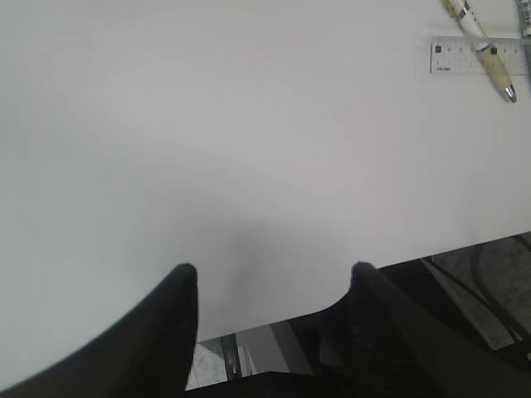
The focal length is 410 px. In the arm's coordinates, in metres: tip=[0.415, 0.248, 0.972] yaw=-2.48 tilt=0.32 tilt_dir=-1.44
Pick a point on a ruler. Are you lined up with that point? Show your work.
Ruler: pixel (454, 57)
Spot straight below the gripper: (227, 201)
Error right in the image ≈ 0.190 m
Error up in the image ≈ 0.121 m
Image right, in the arm's axes = (cos(yaw), sin(yaw)) = (cos(-2.48), sin(-2.48)) = (-0.789, -0.614)
Image up, in the arm's axes = (-sin(yaw), cos(yaw)) = (0.614, -0.789)
Move = error right × image right + error up × image up = 0.190 × (-0.789, -0.614) + 0.121 × (0.614, -0.789) = (-0.076, -0.212) m
New position = tip + move = (0.415, 0.248) + (-0.076, -0.212) = (0.339, 0.036) m
Length of the move = √((-0.076)² + (-0.212)²) = 0.225 m
Lined up (within 0.02 m)? 0.225 ≥ 0.02, so no
